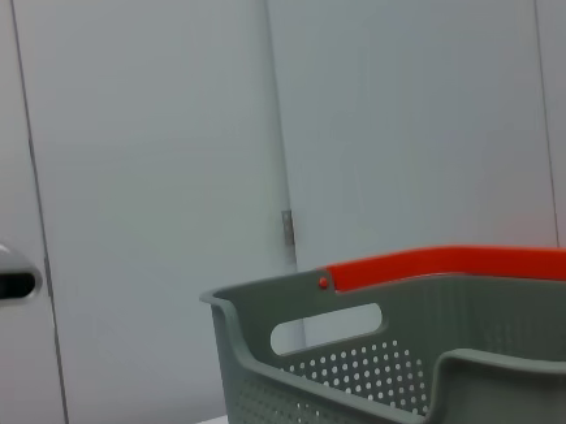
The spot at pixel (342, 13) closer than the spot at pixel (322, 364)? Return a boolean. False
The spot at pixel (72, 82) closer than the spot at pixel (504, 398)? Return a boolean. False
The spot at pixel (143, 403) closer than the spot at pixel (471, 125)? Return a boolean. False
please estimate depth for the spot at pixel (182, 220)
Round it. About 93 cm.
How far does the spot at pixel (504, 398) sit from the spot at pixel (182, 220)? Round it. About 64 cm.
